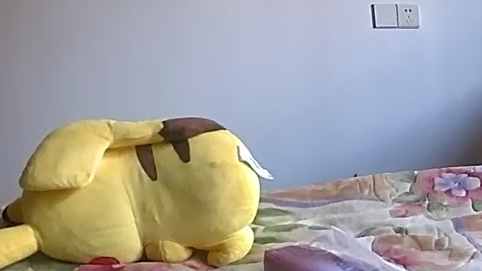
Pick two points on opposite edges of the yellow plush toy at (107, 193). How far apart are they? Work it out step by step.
Physical size: about 21.1 cm
Endpoints: (105, 120), (110, 256)
Size in the image = sqrt((110 - 105)^2 + (256 - 120)^2) = 136 px
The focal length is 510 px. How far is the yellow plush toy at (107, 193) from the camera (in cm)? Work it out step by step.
Distance = focal length * physical size / size in the image = 510 * 21.1 / 136 = 79.1 cm
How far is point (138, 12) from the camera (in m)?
1.687
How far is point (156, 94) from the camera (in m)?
1.750
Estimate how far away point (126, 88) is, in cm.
176.3
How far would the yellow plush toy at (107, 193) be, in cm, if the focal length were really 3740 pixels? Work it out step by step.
Distance = focal length * physical size / size in the image = 3740 * 21.1 / 136 = 580.2 cm
